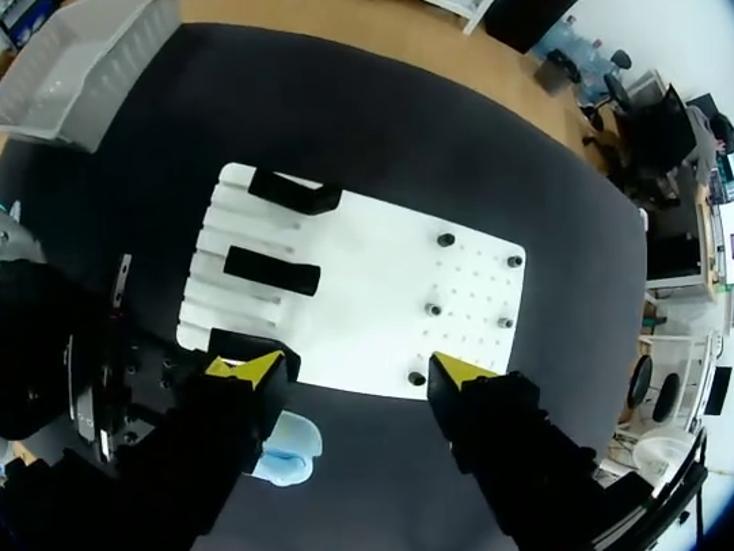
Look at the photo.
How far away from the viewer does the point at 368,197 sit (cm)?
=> about 23.3 cm
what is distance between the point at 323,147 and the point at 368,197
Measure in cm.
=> about 6.2 cm
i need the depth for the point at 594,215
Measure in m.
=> about 0.309 m
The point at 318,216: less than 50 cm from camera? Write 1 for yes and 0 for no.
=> 1
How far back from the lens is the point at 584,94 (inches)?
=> about 53.3 in
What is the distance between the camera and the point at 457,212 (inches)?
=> about 10.0 in
